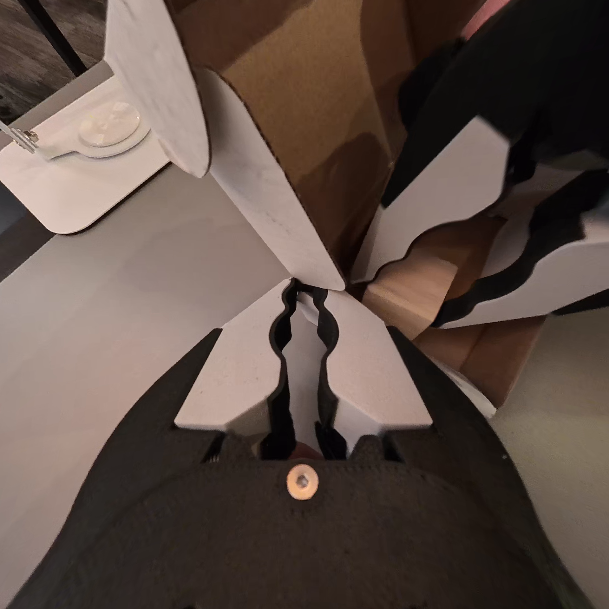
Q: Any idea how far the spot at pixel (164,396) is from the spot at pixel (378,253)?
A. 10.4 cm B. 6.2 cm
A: A. 10.4 cm
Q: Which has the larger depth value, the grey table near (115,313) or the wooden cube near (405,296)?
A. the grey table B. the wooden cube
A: A. the grey table
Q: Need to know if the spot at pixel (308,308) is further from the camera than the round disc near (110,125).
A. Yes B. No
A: B. No
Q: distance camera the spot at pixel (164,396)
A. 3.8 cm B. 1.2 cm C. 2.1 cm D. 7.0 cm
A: D. 7.0 cm
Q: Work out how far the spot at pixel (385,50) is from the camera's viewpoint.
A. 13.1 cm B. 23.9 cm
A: A. 13.1 cm
